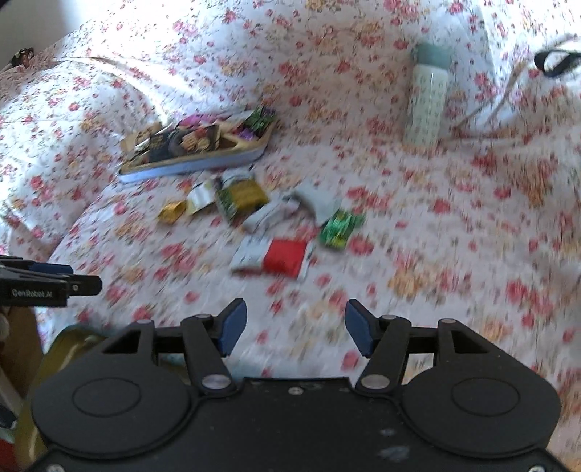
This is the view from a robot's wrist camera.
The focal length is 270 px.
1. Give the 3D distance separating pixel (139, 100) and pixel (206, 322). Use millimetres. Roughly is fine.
Approx. 627 millimeters
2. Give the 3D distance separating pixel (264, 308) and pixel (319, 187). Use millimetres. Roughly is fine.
Approx. 185 millimeters
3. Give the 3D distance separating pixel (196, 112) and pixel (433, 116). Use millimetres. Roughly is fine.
Approx. 493 millimeters
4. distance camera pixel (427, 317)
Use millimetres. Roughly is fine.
Approx. 203 millimeters
